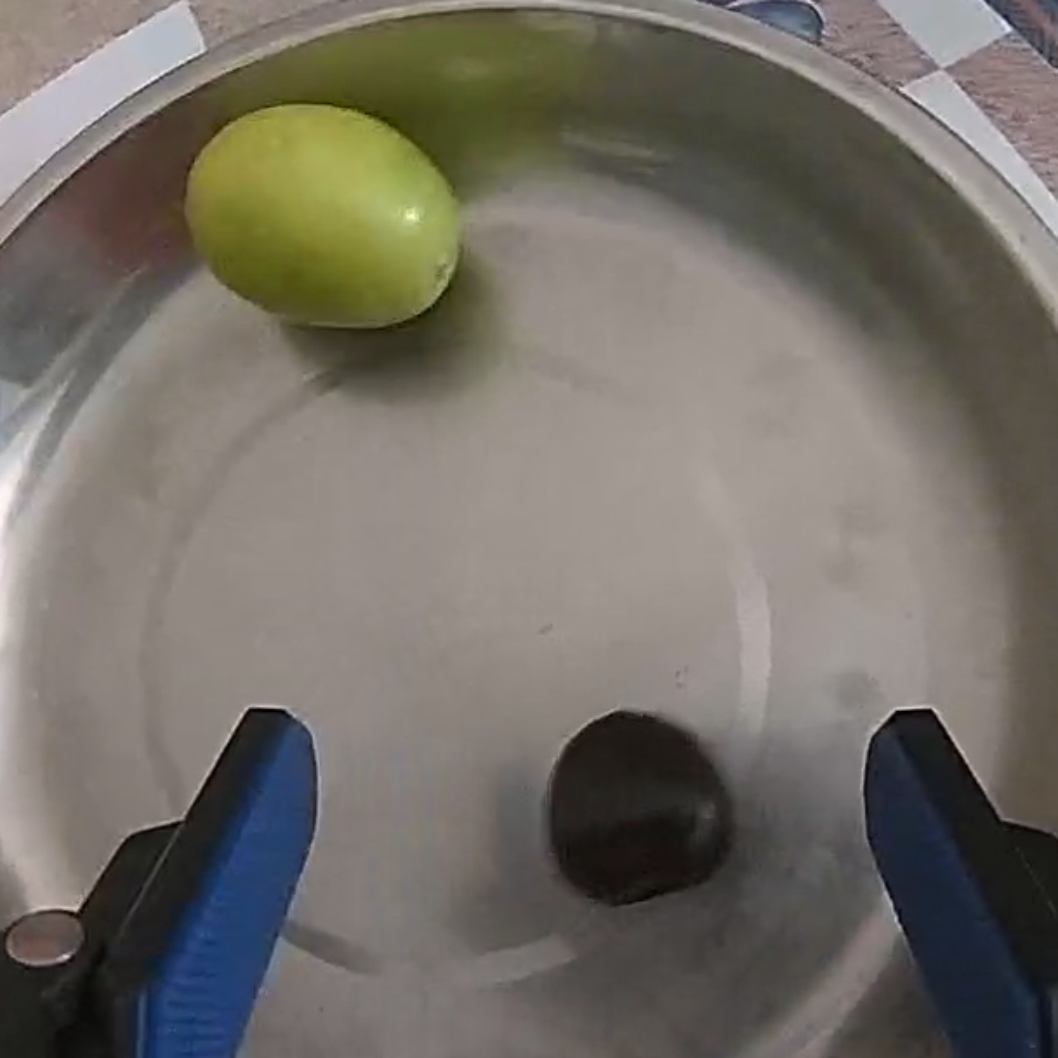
Q: Locate the green mango and estimate the distance from the camera (cm). (Use none if it's out of view.)
A: (x=324, y=214), 17.0 centimeters
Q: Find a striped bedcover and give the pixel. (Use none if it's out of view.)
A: none
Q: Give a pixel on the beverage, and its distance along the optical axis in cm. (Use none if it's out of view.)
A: none
Q: From this photo, how wide is the small dark fruit in cm? Reply in plain English. (Use none if it's out of view.)
A: Around 2.6 centimeters across.
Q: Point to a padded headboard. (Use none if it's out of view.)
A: none
